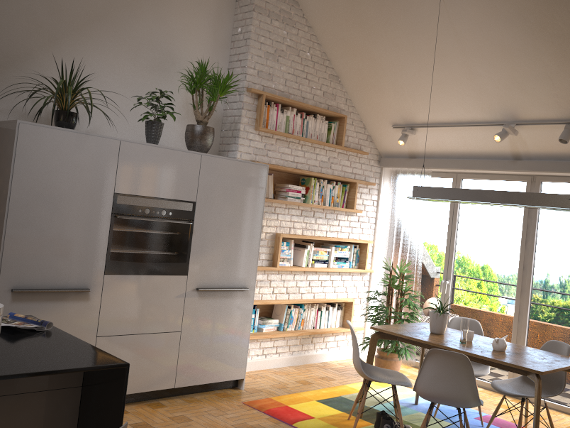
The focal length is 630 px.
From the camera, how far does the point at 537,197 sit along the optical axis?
460cm

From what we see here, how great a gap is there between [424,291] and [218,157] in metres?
3.30

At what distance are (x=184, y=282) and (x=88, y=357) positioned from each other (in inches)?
97.2

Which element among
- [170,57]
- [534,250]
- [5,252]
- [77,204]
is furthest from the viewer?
[534,250]

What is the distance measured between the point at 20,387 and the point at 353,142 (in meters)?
5.14

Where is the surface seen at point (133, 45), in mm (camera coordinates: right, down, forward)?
(-1329, -1475, 5434)

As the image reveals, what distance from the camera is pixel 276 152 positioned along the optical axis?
6336 millimetres

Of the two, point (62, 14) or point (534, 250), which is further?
point (534, 250)

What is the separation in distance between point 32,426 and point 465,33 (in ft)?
15.2

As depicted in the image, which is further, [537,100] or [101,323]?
[537,100]

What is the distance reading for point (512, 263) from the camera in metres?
6.57

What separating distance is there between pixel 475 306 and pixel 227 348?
290 centimetres

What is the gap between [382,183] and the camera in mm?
7546

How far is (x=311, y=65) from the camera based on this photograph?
658cm

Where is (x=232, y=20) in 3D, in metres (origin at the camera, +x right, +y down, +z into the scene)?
(-0.52, -1.92, 6.17)

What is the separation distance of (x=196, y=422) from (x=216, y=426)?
0.52ft

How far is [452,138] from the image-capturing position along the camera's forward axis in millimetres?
6632

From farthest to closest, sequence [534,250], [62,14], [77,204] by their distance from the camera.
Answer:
1. [534,250]
2. [62,14]
3. [77,204]

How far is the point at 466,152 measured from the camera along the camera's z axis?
667 cm

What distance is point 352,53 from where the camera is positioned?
256 inches

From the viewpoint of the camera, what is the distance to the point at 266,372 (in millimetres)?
6282

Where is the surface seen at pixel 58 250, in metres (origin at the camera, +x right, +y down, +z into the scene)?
(-1.56, 0.25, 4.31)

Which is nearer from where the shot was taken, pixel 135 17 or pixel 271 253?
pixel 135 17
